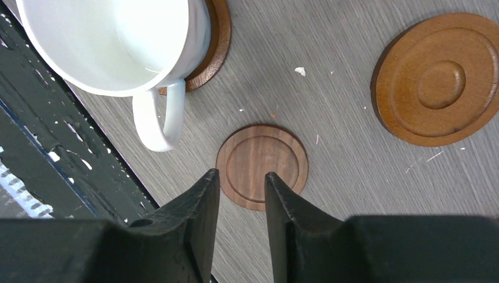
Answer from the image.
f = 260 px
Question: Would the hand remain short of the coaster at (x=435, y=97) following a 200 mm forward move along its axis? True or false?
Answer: False

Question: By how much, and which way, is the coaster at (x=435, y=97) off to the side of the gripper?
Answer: Right by 169 mm

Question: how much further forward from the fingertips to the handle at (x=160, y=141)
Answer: Approximately 20 mm

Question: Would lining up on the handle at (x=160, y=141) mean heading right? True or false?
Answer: False

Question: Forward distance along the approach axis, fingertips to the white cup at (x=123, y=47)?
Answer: Approximately 91 mm

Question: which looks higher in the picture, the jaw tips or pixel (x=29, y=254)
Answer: The jaw tips

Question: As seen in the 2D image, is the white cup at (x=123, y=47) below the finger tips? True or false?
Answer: False

